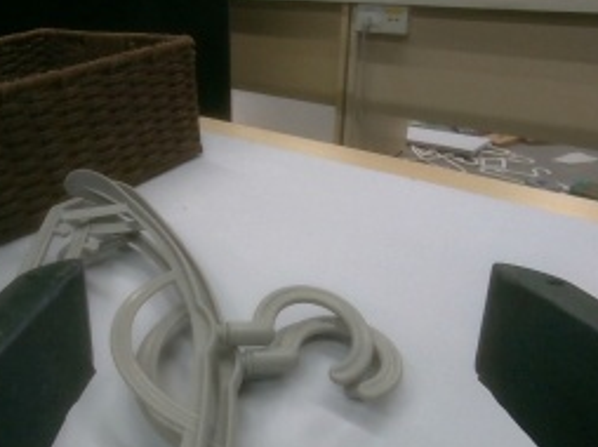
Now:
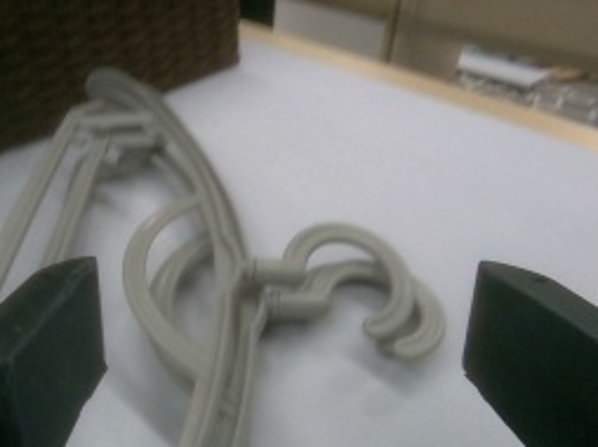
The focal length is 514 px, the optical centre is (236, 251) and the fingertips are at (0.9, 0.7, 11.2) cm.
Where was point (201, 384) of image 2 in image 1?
[187, 435]
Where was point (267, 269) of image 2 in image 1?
[239, 330]
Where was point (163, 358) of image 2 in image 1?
[151, 417]
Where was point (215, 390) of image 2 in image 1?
[200, 440]
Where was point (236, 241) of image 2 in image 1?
[210, 308]
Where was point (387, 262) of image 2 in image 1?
[346, 316]
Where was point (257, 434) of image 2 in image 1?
out of view
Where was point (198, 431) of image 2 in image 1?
out of view
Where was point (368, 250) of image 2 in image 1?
[329, 307]
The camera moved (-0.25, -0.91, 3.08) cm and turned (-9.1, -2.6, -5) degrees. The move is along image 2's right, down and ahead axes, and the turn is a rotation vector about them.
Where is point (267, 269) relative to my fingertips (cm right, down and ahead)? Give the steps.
In image 1: (239, 330)
Lens distortion: small
Without the rotation = (239, 330) rotated by (9.1, 2.6, 5) degrees = (259, 249)
Disparity in y = 249 - 269 = -20 px
Pixels from centre = 249 - 251 = -2 px
Depth = (focal length * move down - pixels from centre * move ahead) / disparity = (514 * (-0.91) - (-2) * 3.08) / (-20) = (-467.74 - (-6.16)) / (-20) = -461.58 / (-20) = 23.1 cm
Right of the camera = (x - centre x) * depth / focal length = (267 - 236) * 23.1 / 514 = 1.4 cm
Down from the camera = (y - centre y) * depth / focal length = (269 - 251) * 23.1 / 514 = 0.8 cm
From the fingertips = (right, down, depth) - fingertips = (1.4, 0.8, 23.1) - (0.9, 0.7, 11.2) = (0.5, 0.1, 11.9) cm
Between the fingers? no
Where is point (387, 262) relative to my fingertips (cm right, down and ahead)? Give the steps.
In image 1: (346, 316)
Lens distortion: small
Without the rotation = (346, 316) rotated by (9.1, 2.6, 5) degrees = (367, 245)
Disparity in x = 367 - 387 = -20 px
Pixels from centre = 367 - 236 = 131 px
Depth = (focal length * move right - pixels from centre * move ahead) / disparity = (514 * (-0.25) - 131 * 3.08) / (-20) = (-128.5 - 403.48) / (-20) = -531.98 / (-20) = 26.6 cm
Right of the camera = (x - centre x) * depth / focal length = (387 - 236) * 26.6 / 514 = 7.8 cm
Down from the camera = (y - centre y) * depth / focal length = (262 - 251) * 26.6 / 514 = 0.6 cm
From the fingertips = (right, down, depth) - fingertips = (7.8, 0.6, 26.6) - (0.9, 0.7, 11.2) = (6.9, -0.1, 15.4) cm
Between the fingers? no
